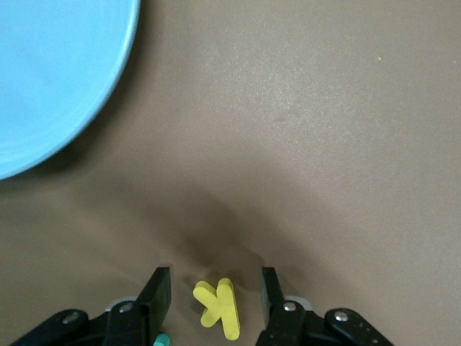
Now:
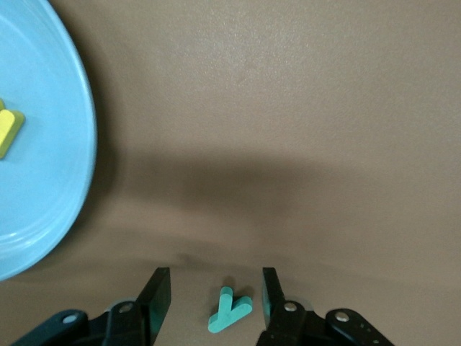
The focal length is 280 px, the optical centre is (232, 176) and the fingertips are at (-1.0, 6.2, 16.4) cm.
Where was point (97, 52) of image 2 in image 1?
[157, 20]
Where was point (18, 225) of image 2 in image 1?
out of view
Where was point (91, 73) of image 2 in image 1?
[140, 34]
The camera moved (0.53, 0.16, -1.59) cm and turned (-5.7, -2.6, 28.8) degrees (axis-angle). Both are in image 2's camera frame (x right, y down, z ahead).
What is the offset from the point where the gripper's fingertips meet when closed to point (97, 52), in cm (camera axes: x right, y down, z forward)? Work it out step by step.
Same point in image 1: (157, 20)
Lens distortion: small
With the camera's turn undone = (157, 20) rotated by (5.7, 2.6, -28.8) degrees = (91, 42)
Parallax in y = 42 - 52 = -10 px
Pixels from centre = 42 - 176 = -134 px
Depth = (focal length · move down - pixels from centre · move ahead) / parallax = (280 · 0.16 - (-134) · (-1.59)) / (-10) = (44.8 - 213.06) / (-10) = -168.26 / (-10) = 16.8 cm
Right of the camera = (x - centre x) · depth / focal length = (97 - 232) · 16.8 / 280 = -8.1 cm
Down from the camera = (y - centre y) · depth / focal length = (52 - 176) · 16.8 / 280 = -7.4 cm
From the fingertips = (right, down, depth) - fingertips = (-8.1, -7.4, 16.8) - (-1.0, 6.2, 16.4) = (-7.1, -13.6, 0.4) cm
Would the fingertips close on that exact spot? no
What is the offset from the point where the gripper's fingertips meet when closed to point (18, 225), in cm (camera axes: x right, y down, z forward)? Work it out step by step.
Same point in image 1: out of view, so can't triangulate
Depth by eye ≈ 17.0 cm
Right of the camera ≈ -13.2 cm
Down from the camera ≈ 3.1 cm
From the fingertips = (right, down, depth) - fingertips = (-13.2, 3.1, 17.0) - (-1.0, 6.2, 16.4) = (-12.2, -3.1, 0.6) cm
Would the fingertips close on that exact spot? no
